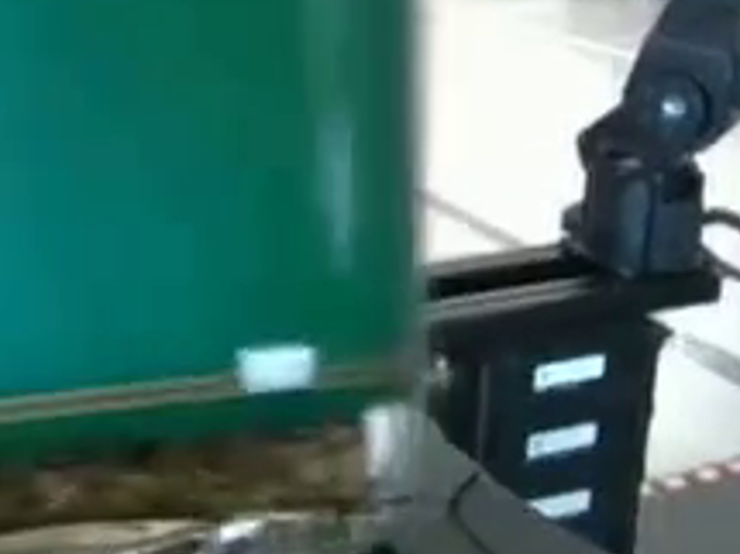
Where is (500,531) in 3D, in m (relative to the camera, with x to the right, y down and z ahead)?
(0.007, 0.015, 0.069)

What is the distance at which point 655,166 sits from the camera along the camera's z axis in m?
0.713

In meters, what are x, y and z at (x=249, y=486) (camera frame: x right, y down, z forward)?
(-0.007, 0.012, 0.066)

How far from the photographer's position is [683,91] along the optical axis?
0.685 meters

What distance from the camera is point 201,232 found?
2.39 inches

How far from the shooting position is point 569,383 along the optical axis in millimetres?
718

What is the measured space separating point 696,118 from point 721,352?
2.246 m

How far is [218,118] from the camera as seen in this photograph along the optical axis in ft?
0.194

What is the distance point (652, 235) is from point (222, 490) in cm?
69.3

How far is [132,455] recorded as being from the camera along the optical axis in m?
0.063

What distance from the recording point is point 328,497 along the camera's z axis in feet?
0.223

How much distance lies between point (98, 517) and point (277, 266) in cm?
1.8

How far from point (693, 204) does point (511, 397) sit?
0.171 metres

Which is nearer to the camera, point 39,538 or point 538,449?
point 39,538

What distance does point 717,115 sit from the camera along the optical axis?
0.681 metres

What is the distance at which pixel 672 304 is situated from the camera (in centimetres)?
74.8

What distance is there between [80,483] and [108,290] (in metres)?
0.012

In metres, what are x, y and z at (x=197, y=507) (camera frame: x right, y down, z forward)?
(-0.010, 0.014, 0.066)
